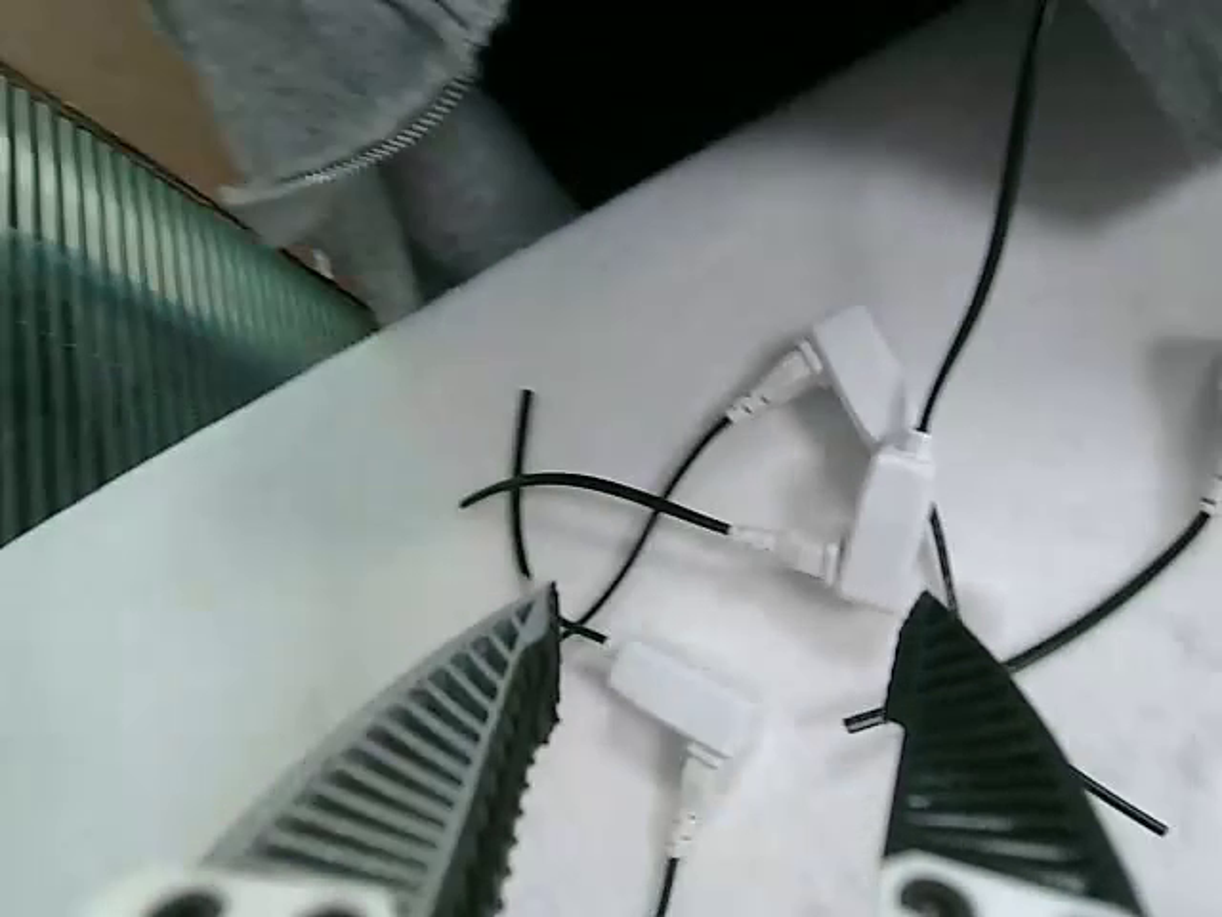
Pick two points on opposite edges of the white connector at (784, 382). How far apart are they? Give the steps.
Actual size: about 3.7 cm
Opposite edges: (734, 421), (818, 358)
Size in pixels = sqrt((818 - 734)^2 + (421 - 358)^2) = 105 px
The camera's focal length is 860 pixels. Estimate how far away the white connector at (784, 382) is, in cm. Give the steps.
Distance from the camera = focal length * actual size / size in pixels = 860 * 3.7 / 105 = 30.3 cm
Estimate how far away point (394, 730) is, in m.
0.099
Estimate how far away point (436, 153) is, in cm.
33.9
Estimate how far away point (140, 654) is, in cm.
39.4
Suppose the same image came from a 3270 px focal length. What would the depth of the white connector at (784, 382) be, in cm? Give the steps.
Distance from the camera = focal length * actual size / size in pixels = 3270 * 3.7 / 105 = 115.2 cm
